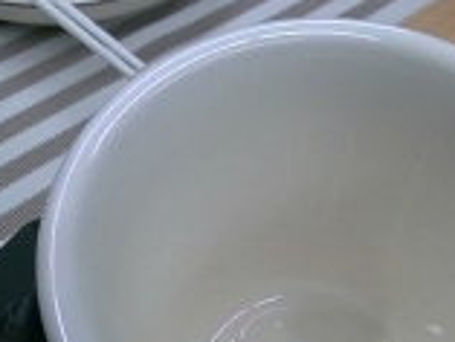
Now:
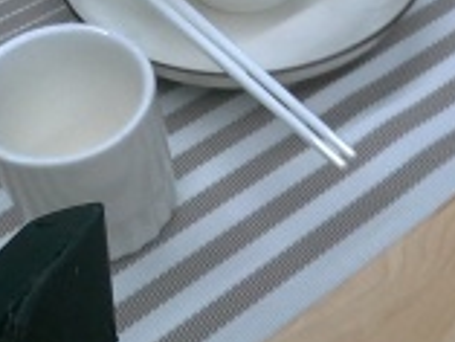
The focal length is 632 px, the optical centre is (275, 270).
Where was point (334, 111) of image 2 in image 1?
[144, 50]
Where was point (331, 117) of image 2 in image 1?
[141, 54]
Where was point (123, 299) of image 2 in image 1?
out of view
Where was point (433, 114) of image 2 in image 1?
hidden
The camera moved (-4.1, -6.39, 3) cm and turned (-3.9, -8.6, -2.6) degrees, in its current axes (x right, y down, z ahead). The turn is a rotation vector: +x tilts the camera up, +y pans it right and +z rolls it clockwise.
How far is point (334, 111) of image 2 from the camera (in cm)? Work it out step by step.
Match in image 1: (144, 50)
Lens distortion: small
Corrected for the turn = (144, 50) rotated by (3.9, 8.6, 2.6) degrees = (250, 1)
Disparity in y = 1 - 111 = -110 px
Pixels from centre = 1 - 270 = -269 px
Depth = (focal length * move down - pixels from centre * move ahead) / disparity = (632 * (-6.39) - (-269) * 3) / (-110) = (-4038.48 - (-807)) / (-110) = -3231.48 / (-110) = 29.4 cm
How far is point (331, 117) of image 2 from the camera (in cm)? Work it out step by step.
Match in image 1: (141, 54)
Lens distortion: small
Corrected for the turn = (141, 54) rotated by (3.9, 8.6, 2.6) degrees = (246, 6)
Disparity in y = 6 - 117 = -111 px
Pixels from centre = 6 - 270 = -264 px
Depth = (focal length * move down - pixels from centre * move ahead) / disparity = (632 * (-6.39) - (-264) * 3) / (-111) = (-4038.48 - (-792)) / (-111) = -3246.48 / (-111) = 29.2 cm
